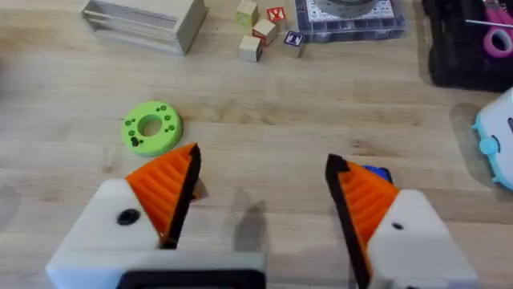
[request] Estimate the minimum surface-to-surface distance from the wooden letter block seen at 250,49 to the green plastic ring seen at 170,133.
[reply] 6 in.
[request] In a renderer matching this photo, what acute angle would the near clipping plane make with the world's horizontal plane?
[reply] 22°.
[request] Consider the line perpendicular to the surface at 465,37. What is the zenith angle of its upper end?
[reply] 8°.
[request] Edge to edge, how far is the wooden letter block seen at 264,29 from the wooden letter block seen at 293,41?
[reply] 1 in.
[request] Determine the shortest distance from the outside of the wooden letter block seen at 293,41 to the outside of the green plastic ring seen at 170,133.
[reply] 8 in.
